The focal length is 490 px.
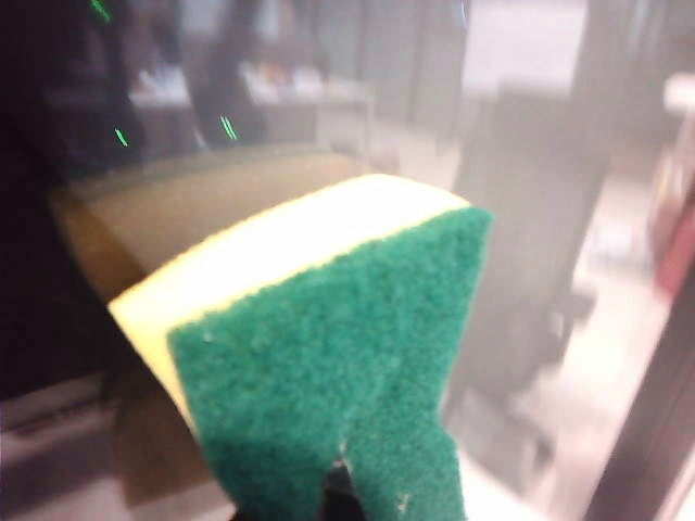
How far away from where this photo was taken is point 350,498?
8.1 cm

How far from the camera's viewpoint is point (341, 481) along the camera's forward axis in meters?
0.085

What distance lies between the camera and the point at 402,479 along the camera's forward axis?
0.333ft

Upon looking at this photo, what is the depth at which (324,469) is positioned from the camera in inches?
3.52

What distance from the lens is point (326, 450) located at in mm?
88

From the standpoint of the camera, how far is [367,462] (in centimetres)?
9.5

